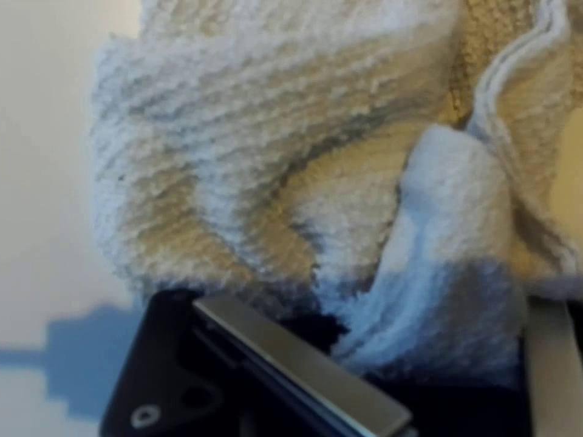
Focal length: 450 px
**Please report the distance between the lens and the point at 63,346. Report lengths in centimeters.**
Close to 13.4 cm.

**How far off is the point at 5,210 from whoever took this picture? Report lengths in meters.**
Roughly 0.129 m.

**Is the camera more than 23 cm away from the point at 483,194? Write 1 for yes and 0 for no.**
0

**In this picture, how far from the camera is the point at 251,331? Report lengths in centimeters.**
The camera is 9.4 cm from the point at 251,331.

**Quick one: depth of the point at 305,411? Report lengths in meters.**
About 0.078 m from the camera.

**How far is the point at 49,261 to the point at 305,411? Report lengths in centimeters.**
Straight line: 9.4 cm.

